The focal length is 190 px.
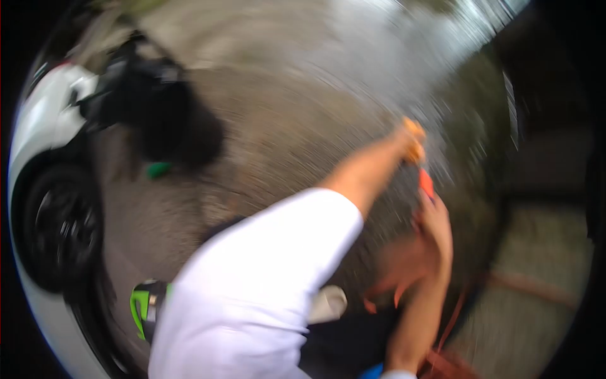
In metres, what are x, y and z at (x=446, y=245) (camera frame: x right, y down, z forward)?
(0.259, 0.094, 0.276)

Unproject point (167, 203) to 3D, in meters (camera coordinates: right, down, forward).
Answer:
(-0.581, 0.041, 0.670)

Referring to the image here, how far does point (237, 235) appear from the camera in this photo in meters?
0.177

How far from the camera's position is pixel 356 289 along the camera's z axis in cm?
64.7

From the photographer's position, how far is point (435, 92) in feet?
2.049

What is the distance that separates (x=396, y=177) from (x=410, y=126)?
0.185 metres

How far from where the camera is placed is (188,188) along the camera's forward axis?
2.181ft

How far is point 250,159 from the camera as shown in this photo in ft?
2.083

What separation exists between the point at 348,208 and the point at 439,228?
20.4 centimetres

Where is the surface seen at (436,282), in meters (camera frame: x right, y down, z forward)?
(0.242, 0.163, 0.266)

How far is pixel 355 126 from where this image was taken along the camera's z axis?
0.629 meters

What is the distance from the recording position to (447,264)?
0.266 metres

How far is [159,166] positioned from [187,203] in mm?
233

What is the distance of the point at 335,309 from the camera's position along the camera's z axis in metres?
0.604

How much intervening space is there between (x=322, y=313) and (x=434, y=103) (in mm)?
944

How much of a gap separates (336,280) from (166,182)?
0.797m

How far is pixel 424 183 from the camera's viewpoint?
1.310 ft

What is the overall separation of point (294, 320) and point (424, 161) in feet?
1.736
